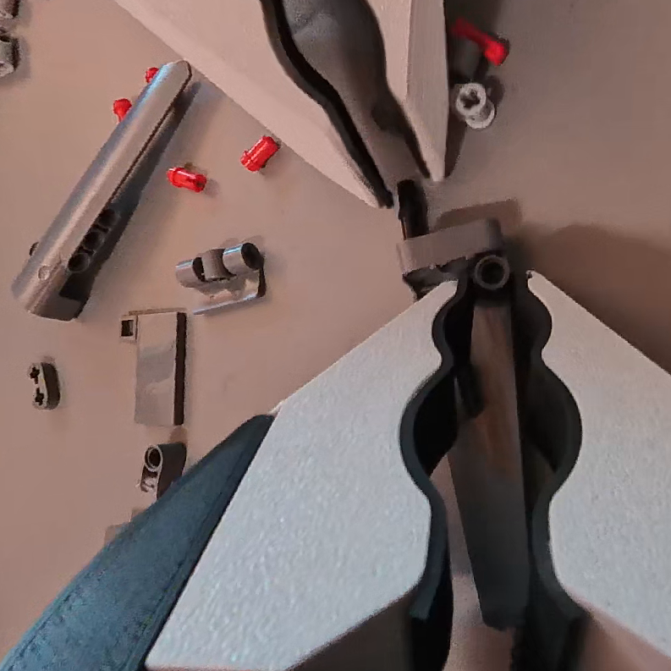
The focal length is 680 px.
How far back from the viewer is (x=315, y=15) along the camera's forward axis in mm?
191

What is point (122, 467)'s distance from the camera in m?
0.22

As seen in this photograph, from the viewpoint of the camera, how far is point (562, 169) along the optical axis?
0.14 m

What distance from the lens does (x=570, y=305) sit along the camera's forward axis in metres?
0.11
